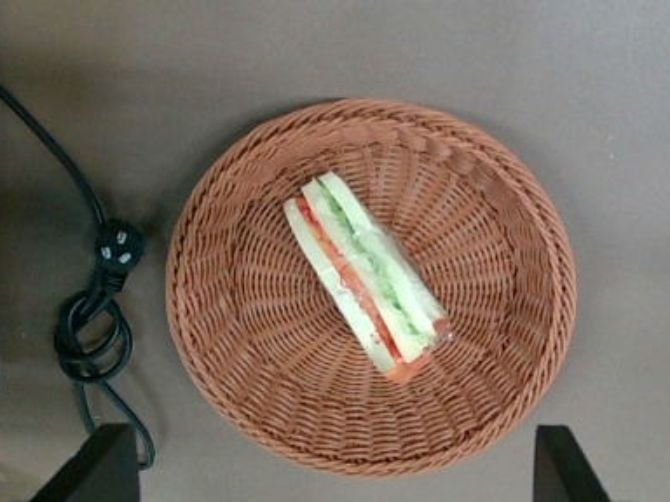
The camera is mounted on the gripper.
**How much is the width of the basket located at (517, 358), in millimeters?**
Roughly 289 mm

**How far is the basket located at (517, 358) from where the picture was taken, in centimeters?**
Roughly 51.7 cm

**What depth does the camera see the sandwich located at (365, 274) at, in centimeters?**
Roughly 43.4 cm

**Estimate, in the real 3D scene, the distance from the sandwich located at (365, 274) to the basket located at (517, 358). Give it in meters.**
Roughly 0.157 m

